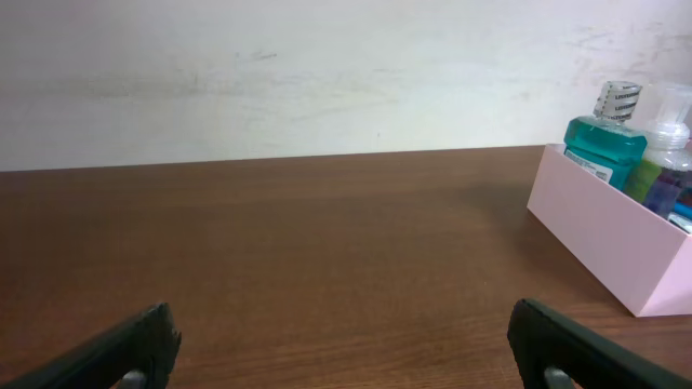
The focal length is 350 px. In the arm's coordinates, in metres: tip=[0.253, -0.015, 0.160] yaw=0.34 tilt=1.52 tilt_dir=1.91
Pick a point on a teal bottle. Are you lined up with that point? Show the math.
Teal bottle: at (607, 146)
Where the gripper would land if lowered vertically: below the image
Gap right in the image ≈ 0.265 m
Gap up in the image ≈ 0.268 m
Image right, in the arm's axes = (cos(yaw), sin(yaw)) = (cos(0.34), sin(0.34)) = (0.943, 0.333)
Image up, in the arm's axes = (-sin(yaw), cos(yaw)) = (-0.333, 0.943)
Move = gap right × image right + gap up × image up = 0.265 × (0.943, 0.333) + 0.268 × (-0.333, 0.943) = (0.161, 0.341) m
Goal = tip + move = (0.253, -0.015) + (0.161, 0.341) = (0.414, 0.326) m
Distance to move = √(0.161² + 0.341²) = 0.377 m
Lined up (within 0.02 m)? 0.377 ≥ 0.02, so no
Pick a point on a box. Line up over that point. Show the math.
Box: at (633, 249)
Where the gripper would land if lowered vertically: below the image
Gap right in the image ≈ 0.259 m
Gap up in the image ≈ 0.185 m
Image right, in the arm's axes = (cos(yaw), sin(yaw)) = (cos(0.34), sin(0.34)) = (0.943, 0.333)
Image up, in the arm's axes = (-sin(yaw), cos(yaw)) = (-0.333, 0.943)
Move = gap right × image right + gap up × image up = 0.259 × (0.943, 0.333) + 0.185 × (-0.333, 0.943) = (0.183, 0.261) m
Goal = tip + move = (0.253, -0.015) + (0.183, 0.261) = (0.436, 0.246) m
Distance to move = √(0.183² + 0.261²) = 0.319 m
Lined up before the move (within 0.02 m)? 0.319 ≥ 0.02, so no
